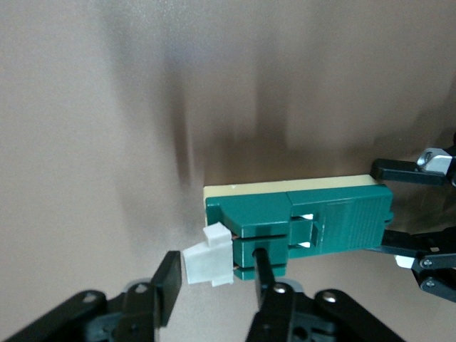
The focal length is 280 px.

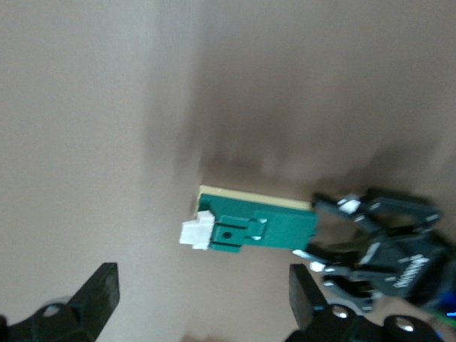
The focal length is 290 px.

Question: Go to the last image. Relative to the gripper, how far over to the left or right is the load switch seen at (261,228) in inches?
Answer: 2.1 inches to the right

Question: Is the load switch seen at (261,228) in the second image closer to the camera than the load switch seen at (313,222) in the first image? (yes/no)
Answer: No

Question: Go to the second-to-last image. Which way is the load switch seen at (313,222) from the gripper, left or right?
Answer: Right

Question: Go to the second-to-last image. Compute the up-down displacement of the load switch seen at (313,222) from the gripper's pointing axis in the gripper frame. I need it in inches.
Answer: 1.1 inches up

